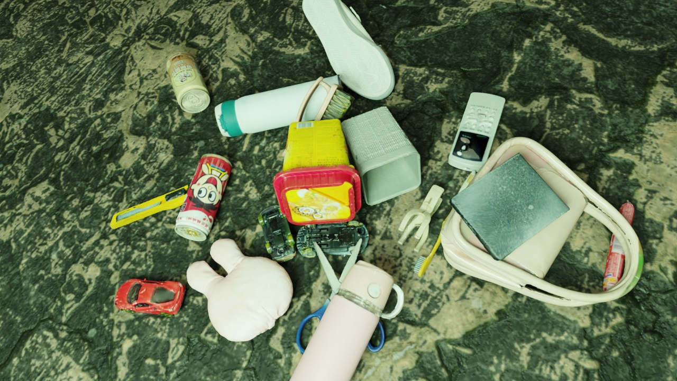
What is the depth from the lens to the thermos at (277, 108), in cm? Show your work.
Opposite edges: (216, 120), (326, 95)
True size parallel to the image plane ≈ 19.5 cm
Size in pixels = √((326 − 216)² + (120 − 95)²) = 113 px
Focal length ≈ 490 px
Distance = focal length × true size / size in pixels = 490 × 19.5 / 113 = 84.6 cm
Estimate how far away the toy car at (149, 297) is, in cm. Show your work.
Opposite edges: (116, 293), (183, 301)
True size parallel to the image plane ≈ 9.8 cm
Size in pixels = √((183 − 116)² + (301 − 293)²) = 67 px
Distance = focal length × true size / size in pixels = 490 × 9.8 / 67 = 71.7 cm
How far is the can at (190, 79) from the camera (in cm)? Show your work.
Opposite edges: (178, 52), (198, 112)
True size parallel to the image plane ≈ 11.9 cm
Size in pixels = √((198 − 178)² + (112 − 52)²) = 63 px
Distance = focal length × true size / size in pixels = 490 × 11.9 / 63 = 92.6 cm
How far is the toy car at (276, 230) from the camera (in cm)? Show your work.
Opposite edges: (267, 207), (285, 261)
True size parallel to the image plane ≈ 8.4 cm
Size in pixels = √((285 − 267)² + (261 − 207)²) = 57 px
Distance = focal length × true size / size in pixels = 490 × 8.4 / 57 = 72.2 cm
